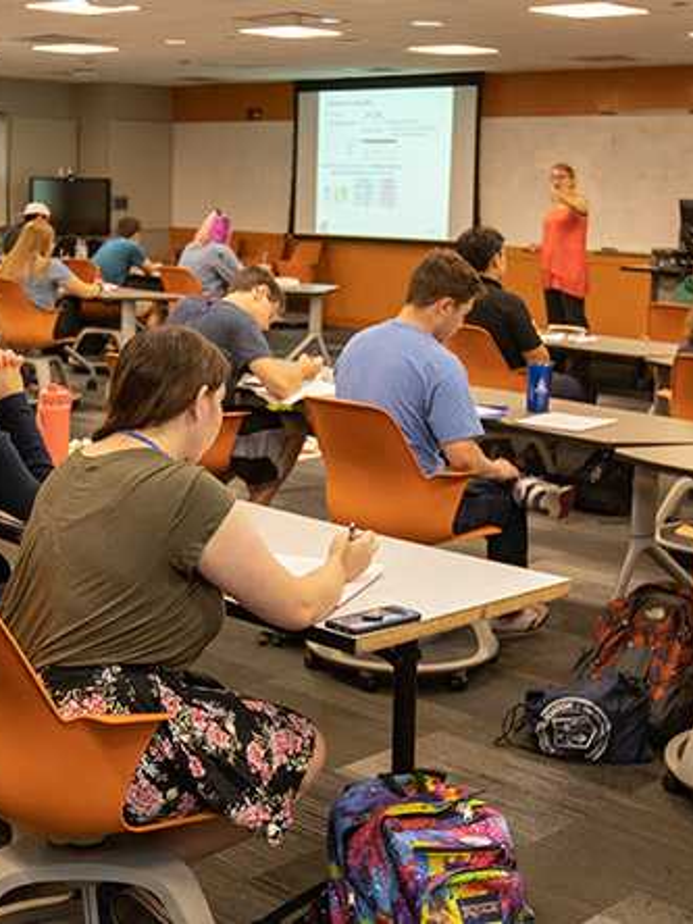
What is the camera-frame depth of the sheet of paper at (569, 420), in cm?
482.0
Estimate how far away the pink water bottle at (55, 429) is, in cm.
377.5
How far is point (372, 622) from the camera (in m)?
2.547
